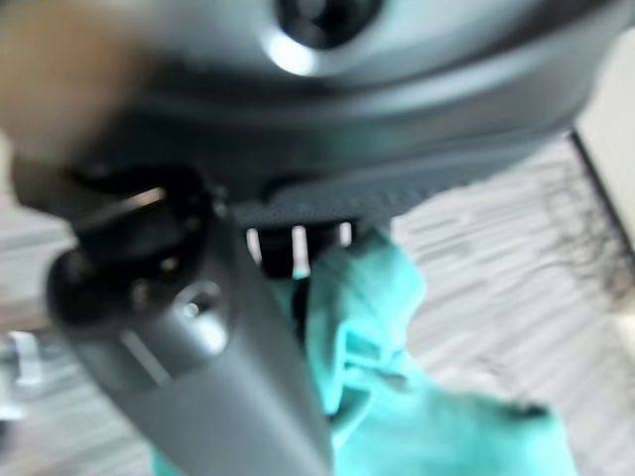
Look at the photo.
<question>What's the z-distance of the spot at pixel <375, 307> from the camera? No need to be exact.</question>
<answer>4 inches.</answer>
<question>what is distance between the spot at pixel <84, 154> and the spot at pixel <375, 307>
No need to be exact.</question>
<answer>3 inches.</answer>
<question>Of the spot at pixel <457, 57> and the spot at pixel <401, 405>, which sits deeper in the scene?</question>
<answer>The spot at pixel <401, 405>.</answer>
